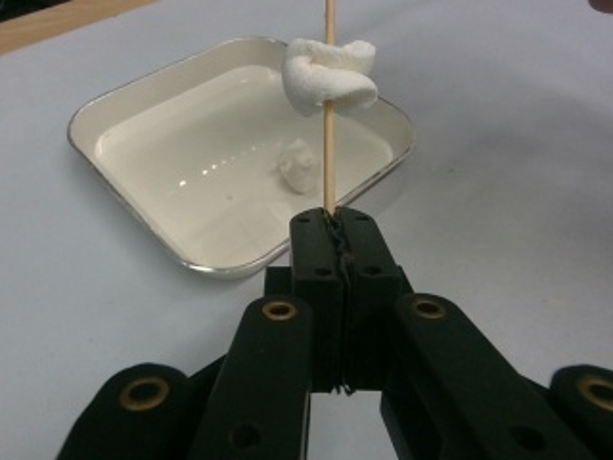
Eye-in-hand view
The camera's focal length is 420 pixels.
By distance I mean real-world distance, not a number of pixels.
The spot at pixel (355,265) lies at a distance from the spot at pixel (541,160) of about 21.5 centimeters.
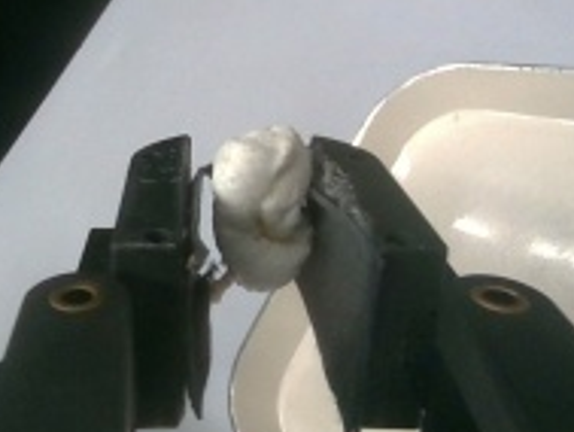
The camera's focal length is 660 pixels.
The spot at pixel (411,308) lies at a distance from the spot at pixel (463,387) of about 1.2 centimeters.
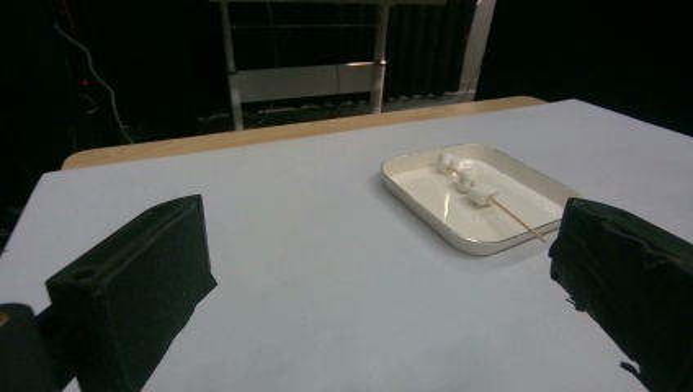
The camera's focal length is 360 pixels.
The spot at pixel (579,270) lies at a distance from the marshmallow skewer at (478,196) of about 26.4 centimeters.
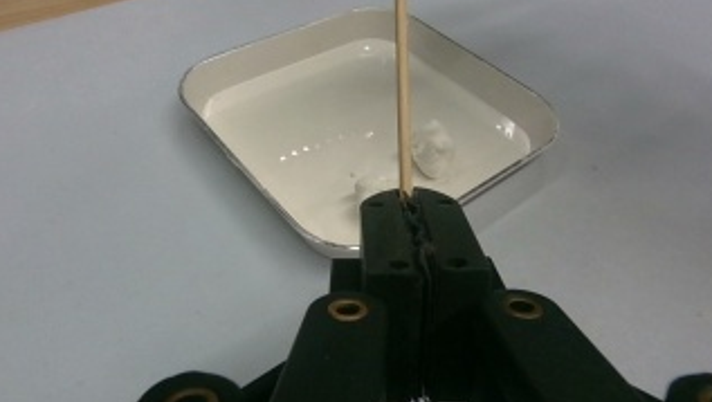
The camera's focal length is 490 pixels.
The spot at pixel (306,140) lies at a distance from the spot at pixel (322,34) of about 8.5 centimeters.
